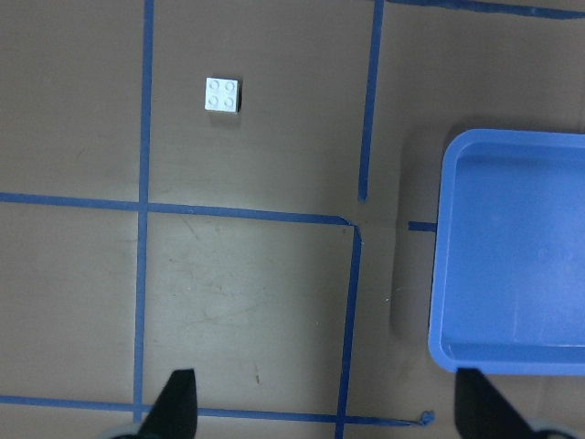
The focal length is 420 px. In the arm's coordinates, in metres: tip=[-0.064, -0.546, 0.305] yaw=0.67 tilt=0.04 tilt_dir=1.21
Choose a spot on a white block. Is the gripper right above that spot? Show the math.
White block: at (220, 91)
Spot straight below the gripper: (297, 246)
Error right in the image ≈ -0.078 m
Error up in the image ≈ 0.168 m
Image right, in the arm's axes = (cos(yaw), sin(yaw)) = (cos(0.67), sin(0.67)) = (0.784, 0.621)
Image up, in the arm's axes = (-sin(yaw), cos(yaw)) = (-0.621, 0.784)
Move = error right × image right + error up × image up = -0.078 × (0.784, 0.621) + 0.168 × (-0.621, 0.784) = (-0.165, 0.083) m
Target = tip + move = (-0.064, -0.546) + (-0.165, 0.083) = (-0.229, -0.463) m
Length of the move = √((-0.165)² + 0.083²) = 0.185 m
Lined up (within 0.02 m)? 0.185 ≥ 0.02, so no
